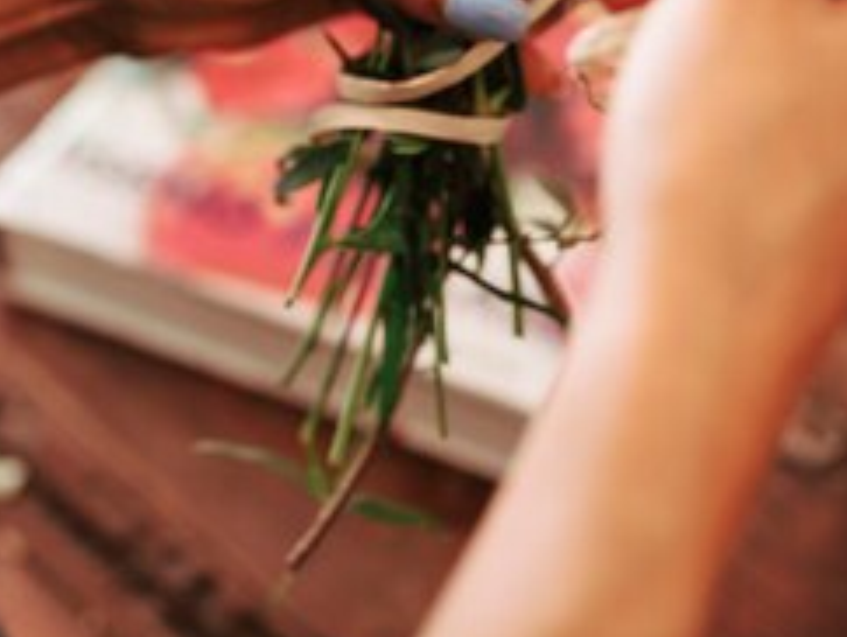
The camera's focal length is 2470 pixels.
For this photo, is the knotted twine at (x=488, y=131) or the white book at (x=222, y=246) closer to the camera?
Closer: the knotted twine
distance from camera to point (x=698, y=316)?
Maybe 52.4 centimetres.
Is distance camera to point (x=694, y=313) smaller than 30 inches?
yes
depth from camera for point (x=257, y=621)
Roughly 77.6 centimetres from the viewpoint.
